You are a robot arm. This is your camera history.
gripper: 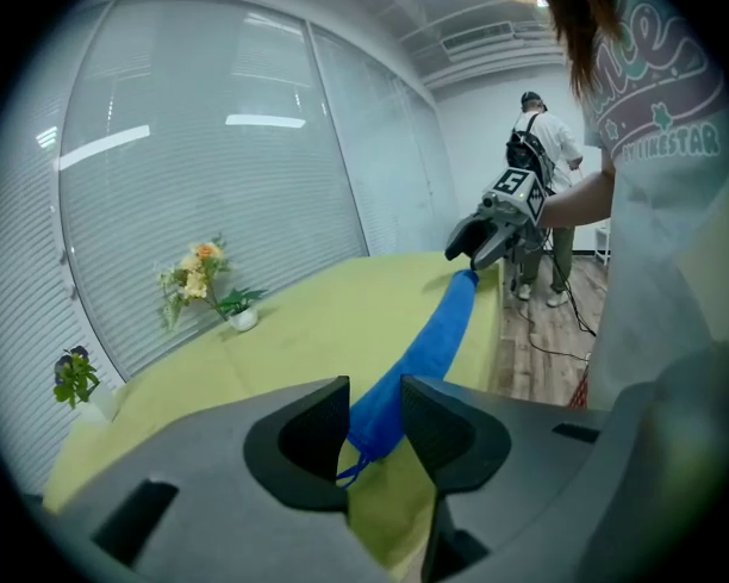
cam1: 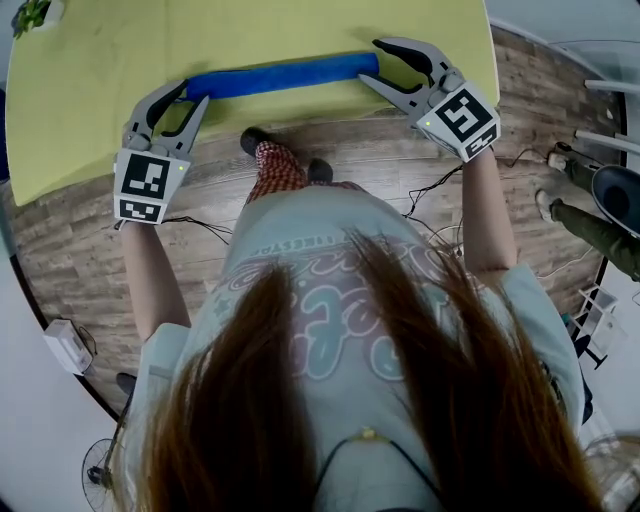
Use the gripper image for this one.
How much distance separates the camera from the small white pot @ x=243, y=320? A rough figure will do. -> 348 mm.
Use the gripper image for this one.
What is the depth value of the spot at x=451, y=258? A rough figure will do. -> 289 mm.
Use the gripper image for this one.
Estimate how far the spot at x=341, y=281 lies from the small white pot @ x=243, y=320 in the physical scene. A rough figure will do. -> 282 mm.
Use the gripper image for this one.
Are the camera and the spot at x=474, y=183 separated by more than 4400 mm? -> No.
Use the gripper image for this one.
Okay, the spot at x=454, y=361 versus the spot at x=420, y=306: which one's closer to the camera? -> The spot at x=454, y=361.
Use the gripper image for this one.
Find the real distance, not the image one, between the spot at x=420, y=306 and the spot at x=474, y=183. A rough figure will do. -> 2764 mm.
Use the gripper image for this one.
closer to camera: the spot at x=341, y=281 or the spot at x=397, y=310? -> The spot at x=397, y=310.
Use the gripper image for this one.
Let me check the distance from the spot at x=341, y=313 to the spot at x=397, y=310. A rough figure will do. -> 106 mm.
